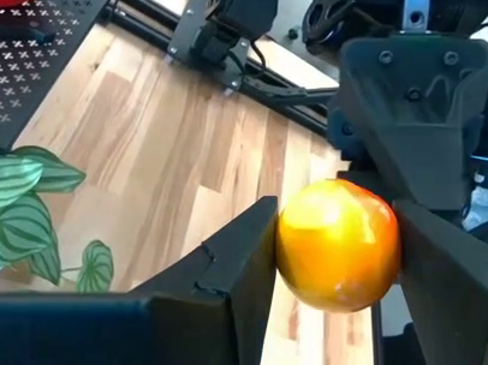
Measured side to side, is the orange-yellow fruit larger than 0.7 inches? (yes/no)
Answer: Yes
